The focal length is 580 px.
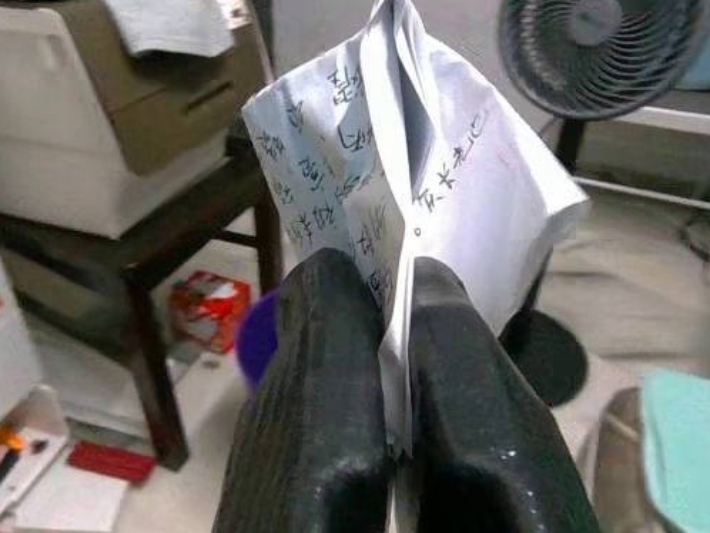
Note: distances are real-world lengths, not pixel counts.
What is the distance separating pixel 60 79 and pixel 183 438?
0.584 metres

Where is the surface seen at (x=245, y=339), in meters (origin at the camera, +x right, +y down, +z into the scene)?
(-0.156, 0.104, 0.811)

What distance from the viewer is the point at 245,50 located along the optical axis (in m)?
0.815

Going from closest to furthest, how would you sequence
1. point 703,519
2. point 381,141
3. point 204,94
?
point 381,141 → point 703,519 → point 204,94

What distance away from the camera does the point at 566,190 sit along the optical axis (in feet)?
0.298

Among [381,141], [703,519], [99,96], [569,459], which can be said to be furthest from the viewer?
[99,96]

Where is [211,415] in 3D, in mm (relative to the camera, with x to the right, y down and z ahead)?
(-260, 268, 1032)

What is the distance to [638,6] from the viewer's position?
72.6cm

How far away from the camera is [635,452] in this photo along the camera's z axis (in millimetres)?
553

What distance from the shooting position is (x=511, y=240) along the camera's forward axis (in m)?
0.095

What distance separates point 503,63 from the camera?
824 mm

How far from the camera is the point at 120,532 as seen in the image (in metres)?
0.852

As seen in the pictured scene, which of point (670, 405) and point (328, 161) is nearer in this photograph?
point (328, 161)

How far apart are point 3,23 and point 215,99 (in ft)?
0.854

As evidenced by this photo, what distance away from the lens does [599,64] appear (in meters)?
0.766

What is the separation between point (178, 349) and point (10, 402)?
1.223ft

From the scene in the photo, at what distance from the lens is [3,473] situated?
85.9 centimetres

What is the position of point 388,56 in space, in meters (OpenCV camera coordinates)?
(0.005, -0.036, 0.097)

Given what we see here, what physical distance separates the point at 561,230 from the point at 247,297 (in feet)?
3.681

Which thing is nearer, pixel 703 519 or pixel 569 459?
pixel 569 459

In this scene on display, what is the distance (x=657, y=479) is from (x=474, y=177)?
513 millimetres

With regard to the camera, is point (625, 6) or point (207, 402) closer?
point (625, 6)

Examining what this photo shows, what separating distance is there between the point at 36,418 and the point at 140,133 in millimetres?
546
